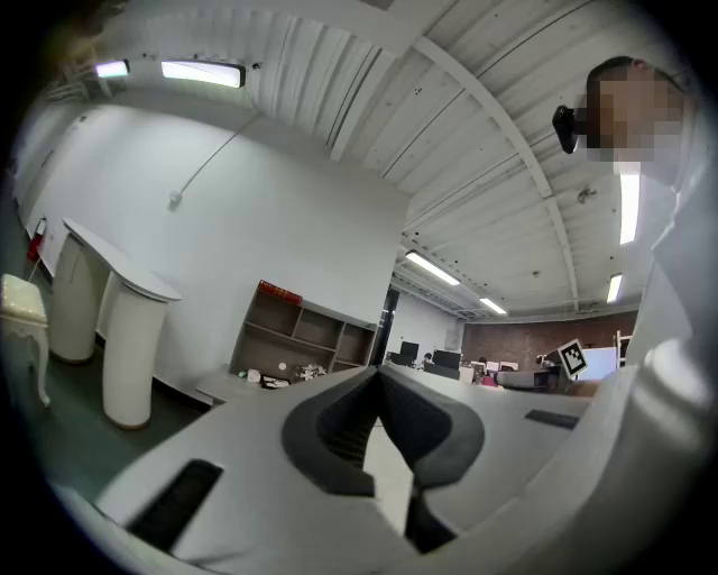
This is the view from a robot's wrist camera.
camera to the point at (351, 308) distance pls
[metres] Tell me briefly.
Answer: Roughly 1.34 m from the viewpoint.
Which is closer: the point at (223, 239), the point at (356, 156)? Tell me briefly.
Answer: The point at (223, 239), I think.
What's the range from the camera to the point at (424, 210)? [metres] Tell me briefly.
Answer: 2.02 m from the camera.
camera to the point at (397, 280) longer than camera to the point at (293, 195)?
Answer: yep
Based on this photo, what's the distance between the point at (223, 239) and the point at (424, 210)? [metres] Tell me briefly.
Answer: About 2.14 m, straight-line.
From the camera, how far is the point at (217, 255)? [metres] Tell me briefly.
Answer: The depth is 0.92 m.
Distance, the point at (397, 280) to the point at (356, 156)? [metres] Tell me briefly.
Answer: Approximately 2.84 m.
